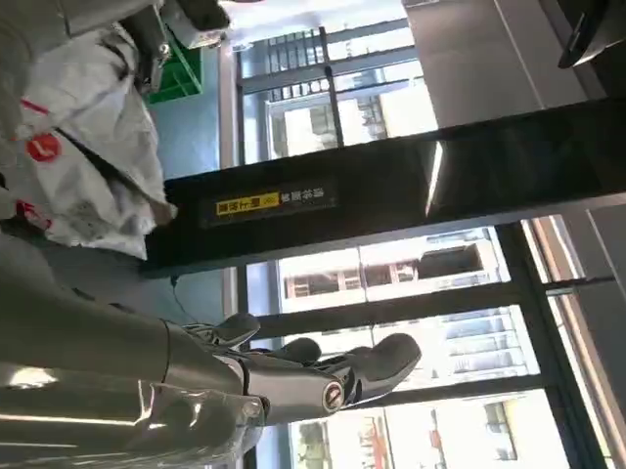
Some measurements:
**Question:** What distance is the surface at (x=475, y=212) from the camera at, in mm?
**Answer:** 541 millimetres

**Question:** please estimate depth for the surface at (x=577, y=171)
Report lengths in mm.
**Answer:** 537 millimetres

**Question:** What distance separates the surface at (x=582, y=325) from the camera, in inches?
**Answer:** 96.9 inches

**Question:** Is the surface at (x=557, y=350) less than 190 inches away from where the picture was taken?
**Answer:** yes

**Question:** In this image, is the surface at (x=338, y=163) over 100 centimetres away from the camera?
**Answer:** no

